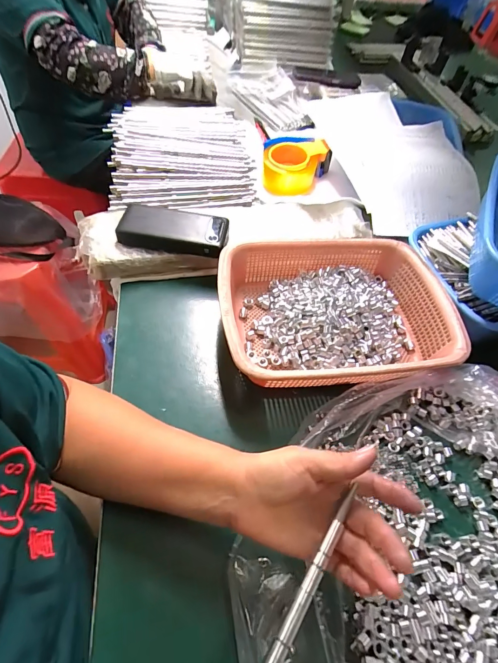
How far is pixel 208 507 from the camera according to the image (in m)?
0.28

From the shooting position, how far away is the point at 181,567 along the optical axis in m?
0.32

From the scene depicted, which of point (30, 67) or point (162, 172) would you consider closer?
point (162, 172)

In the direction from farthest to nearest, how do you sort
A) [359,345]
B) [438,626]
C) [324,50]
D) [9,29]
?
1. [324,50]
2. [9,29]
3. [359,345]
4. [438,626]

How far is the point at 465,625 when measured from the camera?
1.012 ft

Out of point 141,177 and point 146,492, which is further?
point 141,177

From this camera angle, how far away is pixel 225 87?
0.92 meters

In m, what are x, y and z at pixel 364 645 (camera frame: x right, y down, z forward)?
(0.099, 0.269, 0.295)

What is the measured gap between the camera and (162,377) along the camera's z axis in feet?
1.39

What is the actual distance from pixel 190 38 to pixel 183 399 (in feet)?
3.67

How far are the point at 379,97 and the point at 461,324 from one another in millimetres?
574

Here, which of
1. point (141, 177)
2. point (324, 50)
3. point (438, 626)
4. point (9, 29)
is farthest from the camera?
point (324, 50)

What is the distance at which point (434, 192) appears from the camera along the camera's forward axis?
0.62 meters

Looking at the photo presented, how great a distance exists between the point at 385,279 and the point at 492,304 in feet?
0.47

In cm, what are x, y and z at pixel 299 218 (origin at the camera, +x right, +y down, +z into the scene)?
(8.7, -19.4, 59.1)

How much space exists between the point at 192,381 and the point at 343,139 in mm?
699

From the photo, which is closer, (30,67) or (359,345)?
(359,345)

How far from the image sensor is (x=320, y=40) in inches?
36.36

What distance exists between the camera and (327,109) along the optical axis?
787 millimetres

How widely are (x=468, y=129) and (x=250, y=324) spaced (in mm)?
774

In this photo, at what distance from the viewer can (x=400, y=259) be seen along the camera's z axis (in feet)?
1.66

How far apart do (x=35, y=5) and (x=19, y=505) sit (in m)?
0.95

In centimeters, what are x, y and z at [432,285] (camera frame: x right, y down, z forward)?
(24.6, -6.2, 46.3)
